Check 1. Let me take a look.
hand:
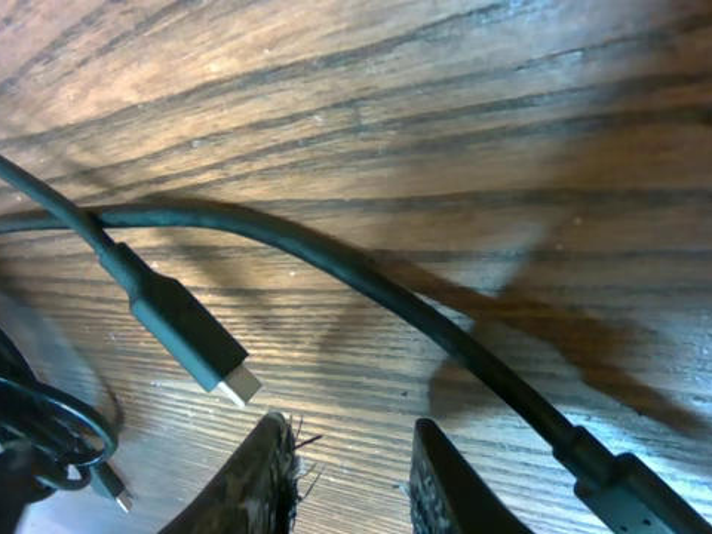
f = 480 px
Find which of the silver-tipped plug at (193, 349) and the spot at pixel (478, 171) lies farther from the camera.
silver-tipped plug at (193, 349)

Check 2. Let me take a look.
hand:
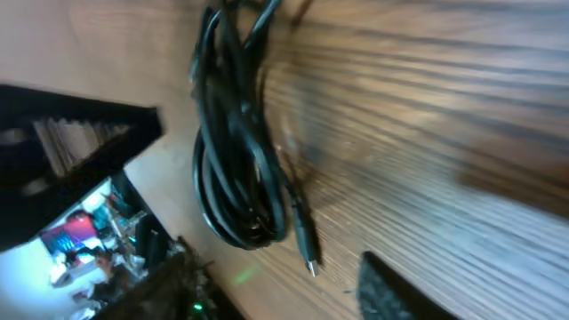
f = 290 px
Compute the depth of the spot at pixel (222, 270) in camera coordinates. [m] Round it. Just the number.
0.38

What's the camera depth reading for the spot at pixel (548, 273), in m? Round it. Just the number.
0.09

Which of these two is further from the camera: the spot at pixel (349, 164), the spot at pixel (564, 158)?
spot at pixel (349, 164)

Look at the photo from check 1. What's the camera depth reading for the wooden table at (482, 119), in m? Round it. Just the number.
0.06

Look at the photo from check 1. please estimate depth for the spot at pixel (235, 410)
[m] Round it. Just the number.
0.14

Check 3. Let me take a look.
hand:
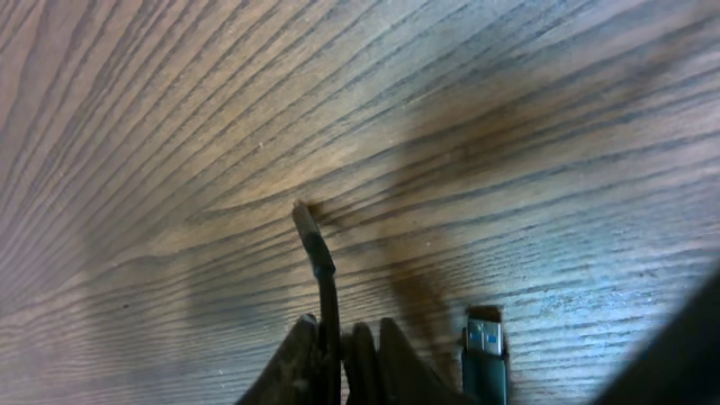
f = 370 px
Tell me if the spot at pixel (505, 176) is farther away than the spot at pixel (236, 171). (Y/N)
N

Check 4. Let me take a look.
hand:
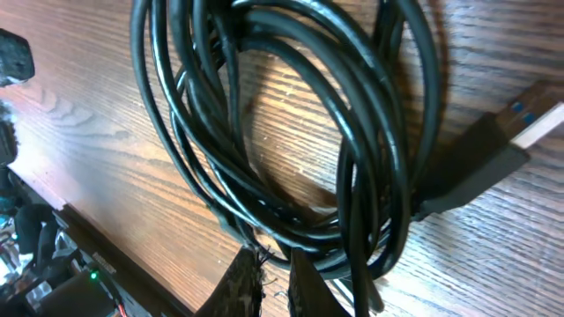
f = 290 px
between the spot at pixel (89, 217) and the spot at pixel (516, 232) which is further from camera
spot at pixel (89, 217)

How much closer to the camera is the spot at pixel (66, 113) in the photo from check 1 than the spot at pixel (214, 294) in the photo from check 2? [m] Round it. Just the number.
0.31

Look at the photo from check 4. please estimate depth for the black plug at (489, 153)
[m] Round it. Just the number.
0.07

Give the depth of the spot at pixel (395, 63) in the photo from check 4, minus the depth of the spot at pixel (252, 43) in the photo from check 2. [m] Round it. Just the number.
-0.07

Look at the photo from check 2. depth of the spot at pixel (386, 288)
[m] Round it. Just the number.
0.07

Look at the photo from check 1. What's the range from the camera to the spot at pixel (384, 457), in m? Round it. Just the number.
0.12

